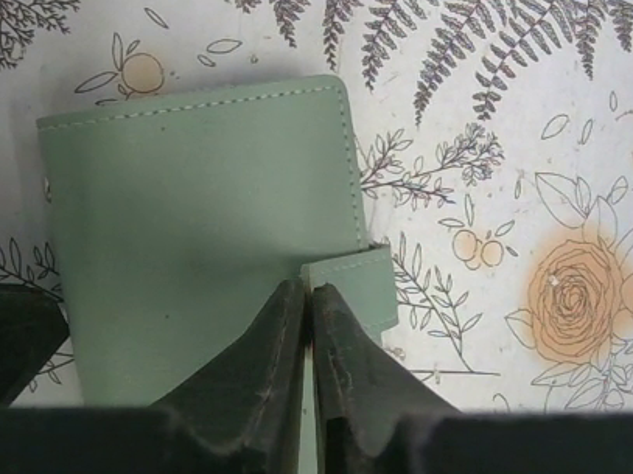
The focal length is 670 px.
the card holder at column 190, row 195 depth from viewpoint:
5.9 inches
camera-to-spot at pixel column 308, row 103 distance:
6.3 inches
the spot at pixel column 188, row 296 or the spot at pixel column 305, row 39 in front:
The spot at pixel column 188, row 296
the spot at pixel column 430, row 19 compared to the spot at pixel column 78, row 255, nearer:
The spot at pixel column 78, row 255
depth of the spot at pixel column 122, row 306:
5.9 inches
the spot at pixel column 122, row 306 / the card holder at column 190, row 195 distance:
1.2 inches
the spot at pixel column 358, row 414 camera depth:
3.1 inches
